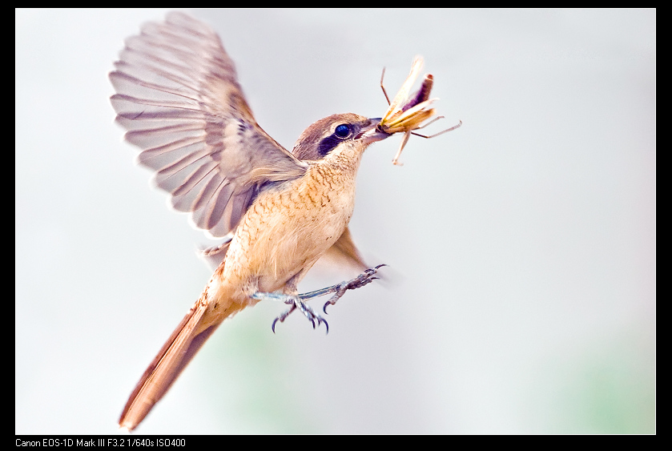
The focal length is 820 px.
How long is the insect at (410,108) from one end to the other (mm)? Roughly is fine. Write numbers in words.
fifty millimetres
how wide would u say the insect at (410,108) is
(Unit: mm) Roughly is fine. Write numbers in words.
thirty-four millimetres
